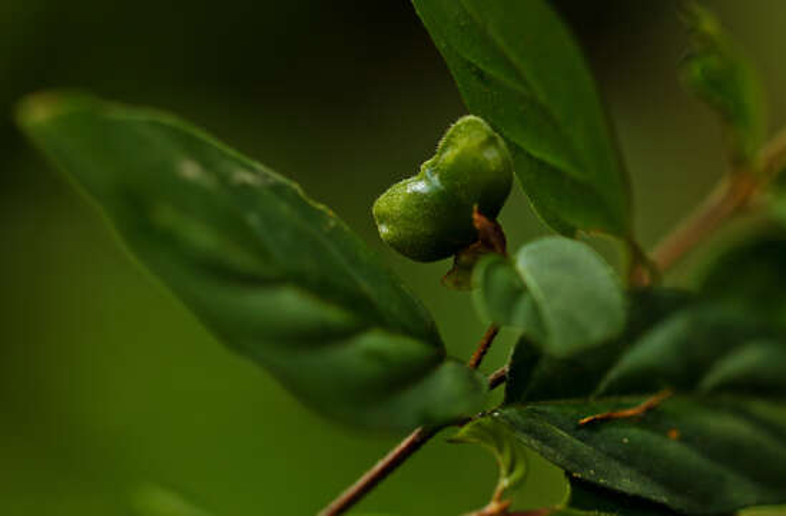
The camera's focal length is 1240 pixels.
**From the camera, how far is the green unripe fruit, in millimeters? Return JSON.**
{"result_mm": 90}

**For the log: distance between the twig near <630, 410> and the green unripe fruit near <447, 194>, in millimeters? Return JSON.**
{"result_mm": 21}

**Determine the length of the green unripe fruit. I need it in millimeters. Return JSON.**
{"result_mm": 11}

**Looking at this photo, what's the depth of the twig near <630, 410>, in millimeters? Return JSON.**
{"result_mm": 90}

